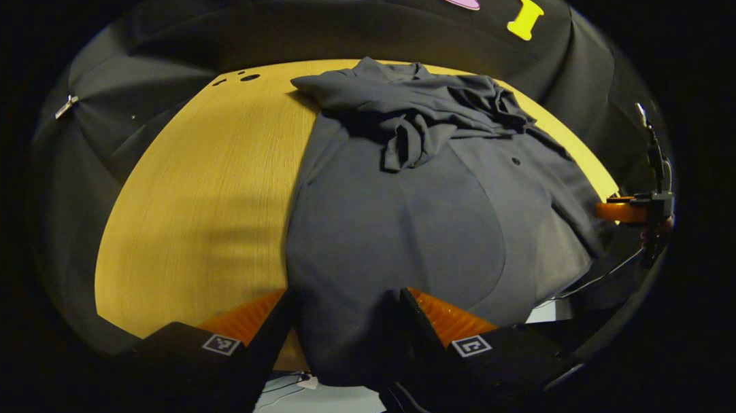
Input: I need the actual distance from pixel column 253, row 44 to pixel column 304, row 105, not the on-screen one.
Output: Somewhere around 404 millimetres.
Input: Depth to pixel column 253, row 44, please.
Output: 384 millimetres or so.
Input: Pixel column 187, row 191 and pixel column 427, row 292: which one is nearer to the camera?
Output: pixel column 427, row 292
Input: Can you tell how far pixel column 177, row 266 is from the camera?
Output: I'd estimate 134 millimetres.
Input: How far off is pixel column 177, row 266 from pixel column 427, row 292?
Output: They're about 217 millimetres apart.
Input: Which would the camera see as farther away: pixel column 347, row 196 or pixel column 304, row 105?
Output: My answer is pixel column 304, row 105.
